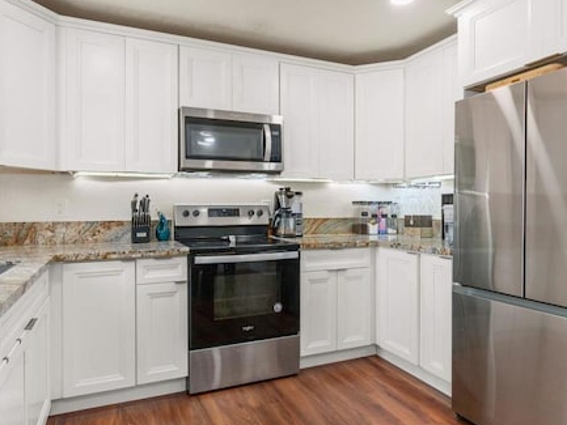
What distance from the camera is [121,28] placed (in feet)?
8.82

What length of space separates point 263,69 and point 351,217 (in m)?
1.56

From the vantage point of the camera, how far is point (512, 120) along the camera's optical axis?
200 cm

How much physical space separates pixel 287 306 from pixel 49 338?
1.48m

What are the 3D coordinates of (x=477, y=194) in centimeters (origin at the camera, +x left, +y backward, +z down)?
(-103, -220, -10)

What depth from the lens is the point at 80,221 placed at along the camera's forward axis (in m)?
2.91

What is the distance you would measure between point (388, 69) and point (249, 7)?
1323 millimetres

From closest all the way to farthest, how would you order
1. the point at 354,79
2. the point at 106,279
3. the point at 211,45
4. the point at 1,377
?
the point at 1,377 → the point at 106,279 → the point at 211,45 → the point at 354,79

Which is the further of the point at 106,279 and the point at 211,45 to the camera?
the point at 211,45

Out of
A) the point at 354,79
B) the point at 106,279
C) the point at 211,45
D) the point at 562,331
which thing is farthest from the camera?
the point at 354,79

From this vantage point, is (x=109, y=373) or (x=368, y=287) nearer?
(x=109, y=373)

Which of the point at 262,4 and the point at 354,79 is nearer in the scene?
the point at 262,4

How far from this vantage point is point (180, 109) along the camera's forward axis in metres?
2.84

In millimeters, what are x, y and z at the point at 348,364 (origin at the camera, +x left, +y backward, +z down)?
(-498, -3190, 1155)

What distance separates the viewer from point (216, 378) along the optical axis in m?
2.72

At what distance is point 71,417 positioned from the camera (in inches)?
94.4

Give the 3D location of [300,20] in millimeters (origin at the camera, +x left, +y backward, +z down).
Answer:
(-117, -2808, -1341)

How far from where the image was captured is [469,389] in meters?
2.29

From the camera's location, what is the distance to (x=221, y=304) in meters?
2.73

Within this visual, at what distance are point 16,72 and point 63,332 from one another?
152cm

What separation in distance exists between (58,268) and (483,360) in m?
2.38

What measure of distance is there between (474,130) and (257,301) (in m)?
1.72

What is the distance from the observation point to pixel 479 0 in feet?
7.49
